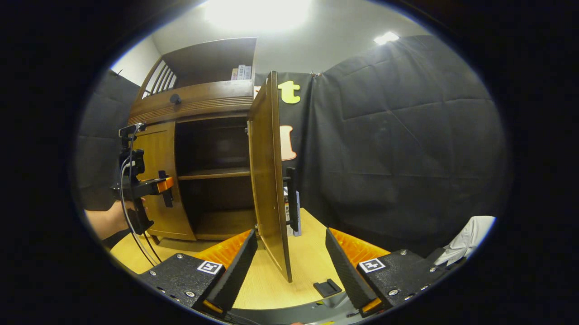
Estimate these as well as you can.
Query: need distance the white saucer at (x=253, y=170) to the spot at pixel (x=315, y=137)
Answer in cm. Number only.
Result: No white saucer visible.
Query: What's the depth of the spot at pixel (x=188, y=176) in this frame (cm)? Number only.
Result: 41.2
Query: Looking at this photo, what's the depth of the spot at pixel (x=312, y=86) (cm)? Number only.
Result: 125.3
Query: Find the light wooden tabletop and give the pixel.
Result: (x=307, y=275)
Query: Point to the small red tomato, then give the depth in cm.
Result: Not in the image.
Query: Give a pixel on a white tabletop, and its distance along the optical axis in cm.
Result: No white tabletop visible.
